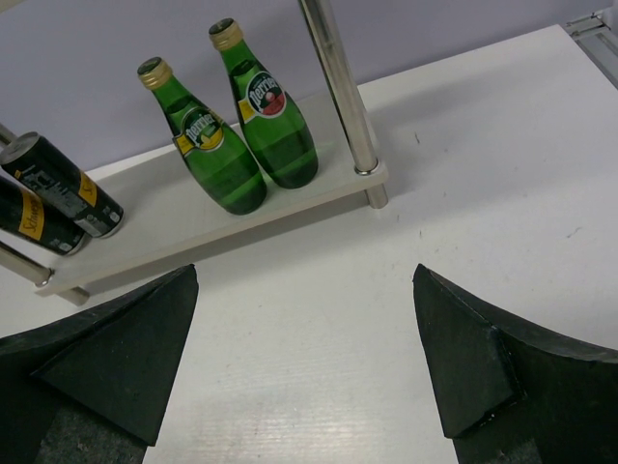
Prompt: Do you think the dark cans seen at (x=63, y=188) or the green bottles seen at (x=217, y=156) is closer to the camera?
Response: green bottles

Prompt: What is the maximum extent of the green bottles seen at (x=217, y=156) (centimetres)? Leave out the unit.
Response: 18.6

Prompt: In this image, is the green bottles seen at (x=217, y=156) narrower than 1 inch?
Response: no

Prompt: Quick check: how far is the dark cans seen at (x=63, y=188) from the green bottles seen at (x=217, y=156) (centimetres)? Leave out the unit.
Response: 21.6

